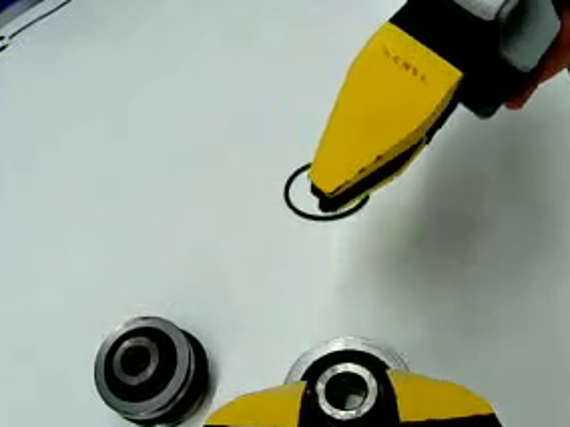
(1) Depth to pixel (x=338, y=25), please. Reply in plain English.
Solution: 368 millimeters.
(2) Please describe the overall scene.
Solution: A pale surface holds a thin black ring and a round, grooved part in metal and black at the lower left. A yellow and black gripper tool reaches in from the upper right with its tip at the ring. At the bottom edge, two yellow fingers are positioned on either side of another round metal and black part.
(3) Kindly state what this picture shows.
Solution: The picture shows yellow and black gripper tools, a thin black ring and round metal and black parts on a pale surface.
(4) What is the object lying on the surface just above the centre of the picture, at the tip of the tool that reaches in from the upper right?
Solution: It is a thin black ring.
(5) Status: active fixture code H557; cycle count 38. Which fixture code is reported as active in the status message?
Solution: The active fixture code is H557.
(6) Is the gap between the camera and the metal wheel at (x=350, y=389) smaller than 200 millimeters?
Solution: Yes
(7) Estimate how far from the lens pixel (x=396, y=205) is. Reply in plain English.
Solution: Estimated at 199 millimeters.
